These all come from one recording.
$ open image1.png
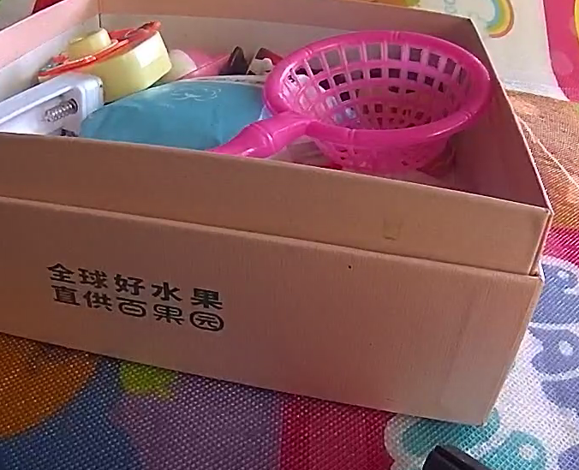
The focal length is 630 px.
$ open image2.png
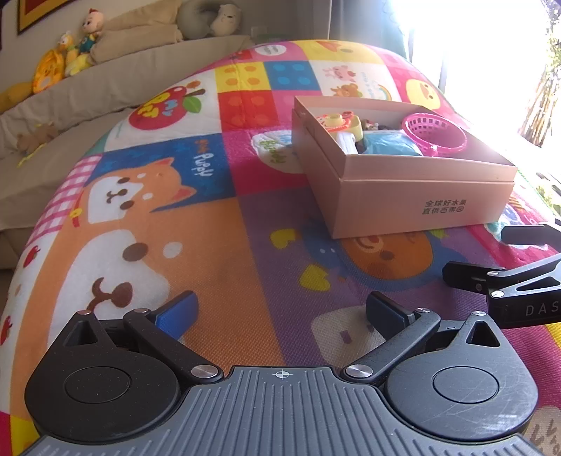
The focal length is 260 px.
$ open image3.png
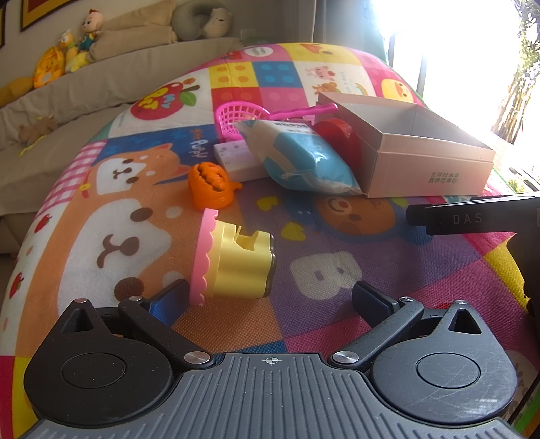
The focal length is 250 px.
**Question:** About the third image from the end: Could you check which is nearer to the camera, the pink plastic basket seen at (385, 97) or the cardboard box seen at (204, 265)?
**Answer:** The cardboard box.

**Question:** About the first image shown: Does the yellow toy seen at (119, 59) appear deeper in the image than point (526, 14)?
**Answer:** No.

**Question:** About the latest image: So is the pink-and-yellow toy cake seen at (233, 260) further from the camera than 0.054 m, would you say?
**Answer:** Yes.

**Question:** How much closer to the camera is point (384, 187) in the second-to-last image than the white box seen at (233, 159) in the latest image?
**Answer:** 0.09 m.

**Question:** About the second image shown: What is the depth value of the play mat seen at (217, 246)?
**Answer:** 0.19 m.

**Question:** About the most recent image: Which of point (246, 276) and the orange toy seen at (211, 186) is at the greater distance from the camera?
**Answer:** The orange toy seen at (211, 186).

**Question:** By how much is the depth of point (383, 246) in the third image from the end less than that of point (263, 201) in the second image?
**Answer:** 0.09 m.

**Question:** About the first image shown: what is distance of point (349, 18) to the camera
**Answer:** 0.30 m.

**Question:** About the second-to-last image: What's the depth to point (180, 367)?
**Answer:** 0.06 m.

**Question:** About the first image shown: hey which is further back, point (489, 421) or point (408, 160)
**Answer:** Point (408, 160).

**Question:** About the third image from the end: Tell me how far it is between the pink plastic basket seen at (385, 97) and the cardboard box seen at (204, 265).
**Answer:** 0.13 m.

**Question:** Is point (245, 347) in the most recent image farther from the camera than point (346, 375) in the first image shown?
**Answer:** No.

